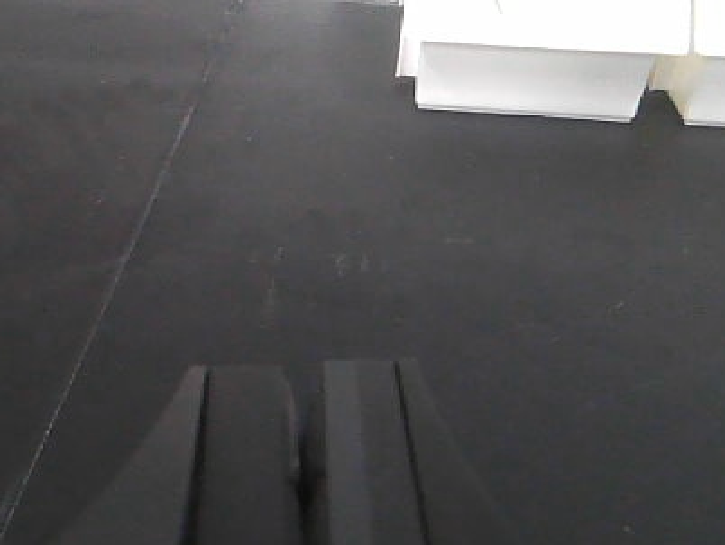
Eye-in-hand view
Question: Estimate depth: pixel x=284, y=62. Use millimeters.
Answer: 587

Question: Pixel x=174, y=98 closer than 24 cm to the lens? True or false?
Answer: false

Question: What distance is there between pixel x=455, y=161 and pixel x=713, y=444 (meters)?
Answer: 0.209

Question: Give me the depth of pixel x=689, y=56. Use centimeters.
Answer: 52.1

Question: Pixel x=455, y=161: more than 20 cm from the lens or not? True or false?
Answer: true

